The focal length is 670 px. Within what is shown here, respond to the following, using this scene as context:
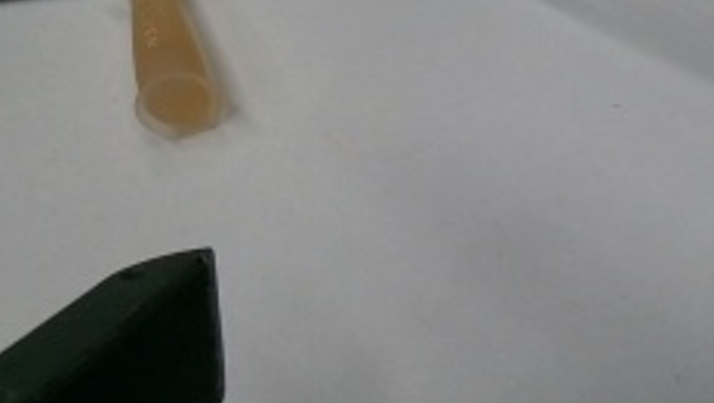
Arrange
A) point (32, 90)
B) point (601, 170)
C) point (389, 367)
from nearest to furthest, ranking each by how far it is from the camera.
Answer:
point (389, 367) < point (601, 170) < point (32, 90)

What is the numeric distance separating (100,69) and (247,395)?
126 mm

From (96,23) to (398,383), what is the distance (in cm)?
16.7

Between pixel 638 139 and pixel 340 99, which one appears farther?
pixel 340 99

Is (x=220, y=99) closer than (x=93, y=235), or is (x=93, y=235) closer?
(x=93, y=235)

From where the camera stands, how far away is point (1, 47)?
0.24 meters

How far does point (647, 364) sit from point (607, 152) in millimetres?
58

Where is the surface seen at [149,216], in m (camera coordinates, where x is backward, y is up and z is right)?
(-0.176, -0.004, -0.050)

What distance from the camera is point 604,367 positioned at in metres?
0.12

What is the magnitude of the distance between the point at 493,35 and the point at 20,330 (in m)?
0.14

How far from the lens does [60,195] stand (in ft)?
0.61

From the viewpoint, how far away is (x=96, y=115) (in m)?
0.20

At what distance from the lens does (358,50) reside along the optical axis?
204 mm

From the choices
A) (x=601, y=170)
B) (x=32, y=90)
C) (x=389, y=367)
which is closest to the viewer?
(x=389, y=367)

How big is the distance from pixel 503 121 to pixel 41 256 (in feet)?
0.39

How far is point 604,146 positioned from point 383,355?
0.08 meters

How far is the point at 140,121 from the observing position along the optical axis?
198 mm

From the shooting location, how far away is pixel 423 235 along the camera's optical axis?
0.15 m

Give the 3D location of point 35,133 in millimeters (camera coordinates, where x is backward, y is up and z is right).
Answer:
(-205, 19, -88)

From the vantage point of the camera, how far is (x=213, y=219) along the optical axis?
171mm

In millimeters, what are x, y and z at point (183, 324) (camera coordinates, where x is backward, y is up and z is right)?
(-82, -14, -20)

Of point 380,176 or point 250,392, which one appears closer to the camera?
point 250,392

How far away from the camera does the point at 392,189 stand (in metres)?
0.17
